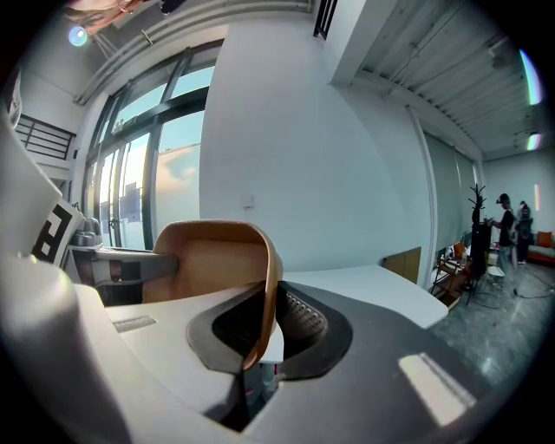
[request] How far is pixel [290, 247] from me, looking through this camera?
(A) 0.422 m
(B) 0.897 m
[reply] B
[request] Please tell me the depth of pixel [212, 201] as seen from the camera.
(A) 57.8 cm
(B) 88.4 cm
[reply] B
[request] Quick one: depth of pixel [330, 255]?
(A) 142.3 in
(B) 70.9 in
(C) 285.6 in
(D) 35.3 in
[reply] D
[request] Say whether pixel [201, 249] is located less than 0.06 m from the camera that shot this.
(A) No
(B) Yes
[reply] A
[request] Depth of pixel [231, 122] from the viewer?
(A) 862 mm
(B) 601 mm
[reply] A
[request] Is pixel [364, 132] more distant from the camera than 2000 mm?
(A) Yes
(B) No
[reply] B
